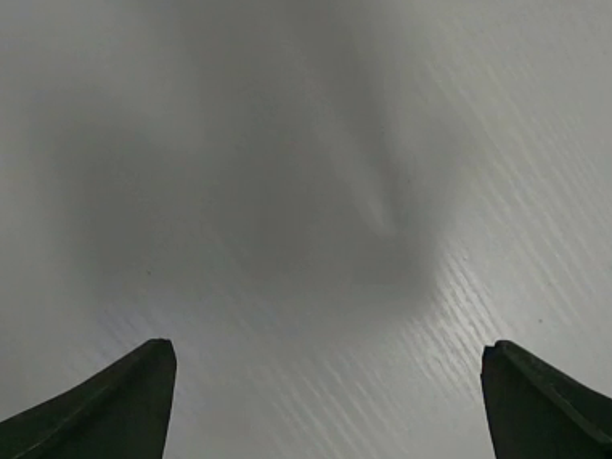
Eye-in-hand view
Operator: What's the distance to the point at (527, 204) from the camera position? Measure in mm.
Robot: 200
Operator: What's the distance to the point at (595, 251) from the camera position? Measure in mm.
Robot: 203
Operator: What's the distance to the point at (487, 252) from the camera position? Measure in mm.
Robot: 203
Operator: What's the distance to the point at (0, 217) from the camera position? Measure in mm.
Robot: 202
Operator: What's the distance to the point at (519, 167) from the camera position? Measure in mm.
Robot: 198
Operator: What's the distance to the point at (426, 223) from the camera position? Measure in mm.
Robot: 202
